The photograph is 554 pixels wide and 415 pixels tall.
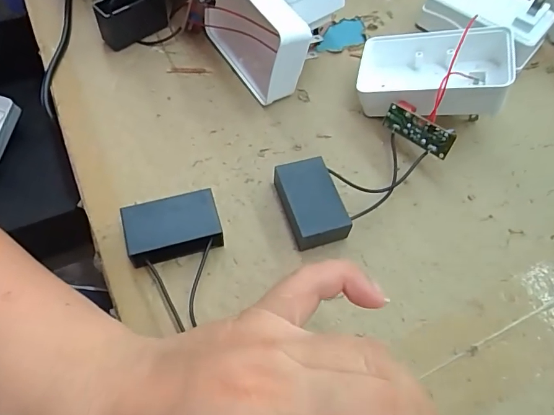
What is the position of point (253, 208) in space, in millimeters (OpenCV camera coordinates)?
(-14, 1, 242)

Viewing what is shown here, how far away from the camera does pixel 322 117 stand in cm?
28.1

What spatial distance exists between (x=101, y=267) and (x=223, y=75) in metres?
0.156

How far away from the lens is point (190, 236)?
208 mm

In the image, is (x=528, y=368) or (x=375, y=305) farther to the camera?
(x=528, y=368)

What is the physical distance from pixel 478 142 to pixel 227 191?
169mm

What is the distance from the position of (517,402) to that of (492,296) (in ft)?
0.169

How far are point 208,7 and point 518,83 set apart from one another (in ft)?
0.755

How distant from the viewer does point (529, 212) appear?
249 millimetres

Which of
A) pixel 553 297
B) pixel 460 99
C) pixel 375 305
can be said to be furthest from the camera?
pixel 460 99

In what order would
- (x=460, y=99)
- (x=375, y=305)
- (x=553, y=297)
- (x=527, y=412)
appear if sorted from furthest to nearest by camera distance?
(x=460, y=99) → (x=553, y=297) → (x=527, y=412) → (x=375, y=305)

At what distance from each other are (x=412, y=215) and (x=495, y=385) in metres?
0.095

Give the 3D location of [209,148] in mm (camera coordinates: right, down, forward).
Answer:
(-43, -37, 261)

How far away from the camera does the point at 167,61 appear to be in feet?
0.994

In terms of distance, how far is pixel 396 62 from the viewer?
29.4cm

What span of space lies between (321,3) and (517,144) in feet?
0.530

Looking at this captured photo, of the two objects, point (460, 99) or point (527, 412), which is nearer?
point (527, 412)

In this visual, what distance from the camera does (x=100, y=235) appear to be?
22.7 centimetres

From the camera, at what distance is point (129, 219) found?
0.213m

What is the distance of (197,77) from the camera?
0.293 m

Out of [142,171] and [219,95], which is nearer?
[142,171]

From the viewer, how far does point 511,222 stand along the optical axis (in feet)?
0.805

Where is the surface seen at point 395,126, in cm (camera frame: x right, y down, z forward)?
(7.3, -5.0, 25.6)
